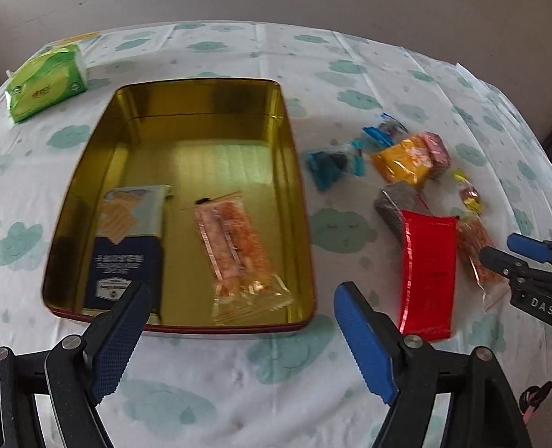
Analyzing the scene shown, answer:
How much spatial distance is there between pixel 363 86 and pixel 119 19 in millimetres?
1209

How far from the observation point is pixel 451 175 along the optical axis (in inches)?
11.93

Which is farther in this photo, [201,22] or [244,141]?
[201,22]

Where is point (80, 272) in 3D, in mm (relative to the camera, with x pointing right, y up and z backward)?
(-149, -40, -174)

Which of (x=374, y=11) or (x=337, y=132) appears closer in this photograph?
(x=337, y=132)

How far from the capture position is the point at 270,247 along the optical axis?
0.22 m

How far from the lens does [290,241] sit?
0.738 ft

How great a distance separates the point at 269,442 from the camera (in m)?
0.15

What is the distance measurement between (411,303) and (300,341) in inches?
3.54

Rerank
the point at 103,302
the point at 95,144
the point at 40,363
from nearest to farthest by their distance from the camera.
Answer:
the point at 40,363, the point at 103,302, the point at 95,144

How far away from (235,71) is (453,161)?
0.33 meters

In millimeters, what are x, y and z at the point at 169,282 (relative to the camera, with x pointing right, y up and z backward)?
(-80, -46, -197)

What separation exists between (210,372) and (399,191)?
215mm

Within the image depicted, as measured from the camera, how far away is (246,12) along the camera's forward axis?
36.49 inches

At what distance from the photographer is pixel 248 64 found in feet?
1.20

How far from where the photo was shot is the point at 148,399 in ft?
0.49

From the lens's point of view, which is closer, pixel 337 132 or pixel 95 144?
pixel 95 144

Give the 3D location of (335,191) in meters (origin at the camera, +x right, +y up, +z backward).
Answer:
(0.058, 0.030, -0.261)

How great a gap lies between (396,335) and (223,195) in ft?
0.64

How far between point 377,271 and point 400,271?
23mm

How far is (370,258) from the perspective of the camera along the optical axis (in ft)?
0.76

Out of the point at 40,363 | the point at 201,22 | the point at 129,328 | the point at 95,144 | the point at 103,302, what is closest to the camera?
the point at 40,363

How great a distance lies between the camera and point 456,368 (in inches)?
2.54
